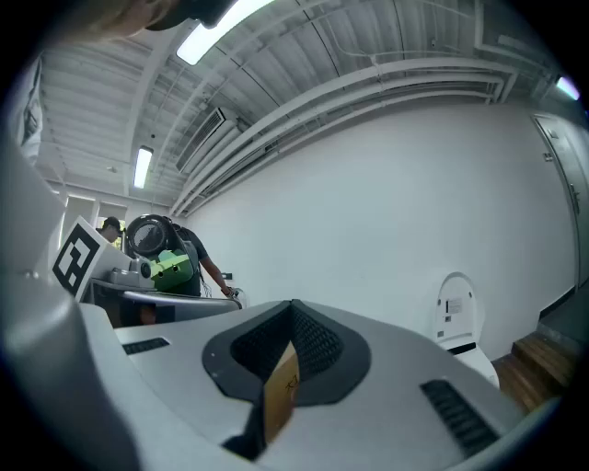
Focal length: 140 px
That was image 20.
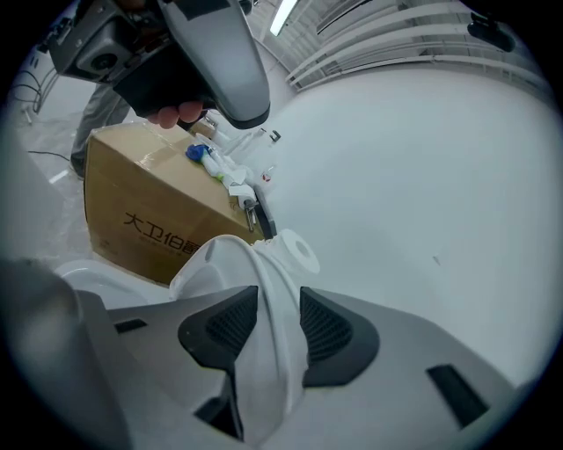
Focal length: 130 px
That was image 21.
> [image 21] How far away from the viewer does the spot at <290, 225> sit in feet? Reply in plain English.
Looks like 2.0 feet.
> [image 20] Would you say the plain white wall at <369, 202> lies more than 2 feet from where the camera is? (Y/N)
Y
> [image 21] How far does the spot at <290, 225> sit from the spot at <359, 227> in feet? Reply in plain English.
Around 1.0 feet, point to point.
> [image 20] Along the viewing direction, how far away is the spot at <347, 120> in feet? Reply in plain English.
4.1 feet.
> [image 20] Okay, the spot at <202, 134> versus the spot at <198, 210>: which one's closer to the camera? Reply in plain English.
The spot at <202, 134> is closest.
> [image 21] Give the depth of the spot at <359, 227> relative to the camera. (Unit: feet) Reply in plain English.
1.3 feet from the camera.
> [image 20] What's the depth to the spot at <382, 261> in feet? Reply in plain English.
3.1 feet.
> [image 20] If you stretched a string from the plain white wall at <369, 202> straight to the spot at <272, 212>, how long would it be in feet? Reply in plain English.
Best guess: 3.4 feet.
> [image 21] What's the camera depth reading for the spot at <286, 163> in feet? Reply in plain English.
The spot at <286, 163> sits about 3.2 feet away.
